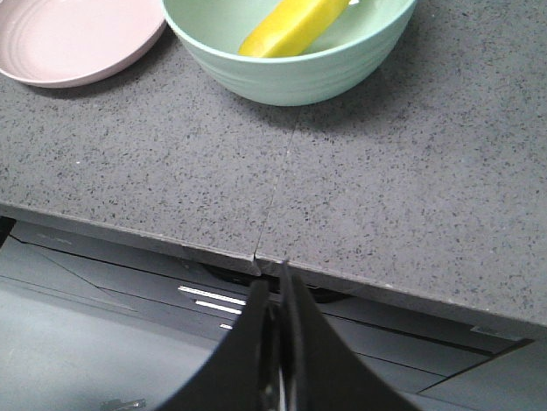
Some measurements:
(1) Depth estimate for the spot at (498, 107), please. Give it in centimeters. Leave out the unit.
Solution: 34.6
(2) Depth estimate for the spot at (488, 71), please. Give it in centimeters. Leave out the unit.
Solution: 36.3
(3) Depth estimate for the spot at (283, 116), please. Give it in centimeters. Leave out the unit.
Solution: 36.8
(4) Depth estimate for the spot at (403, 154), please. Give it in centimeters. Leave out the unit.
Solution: 33.7
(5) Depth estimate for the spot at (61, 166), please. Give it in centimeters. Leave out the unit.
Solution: 37.3
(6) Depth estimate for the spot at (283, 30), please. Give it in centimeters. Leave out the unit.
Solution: 34.4
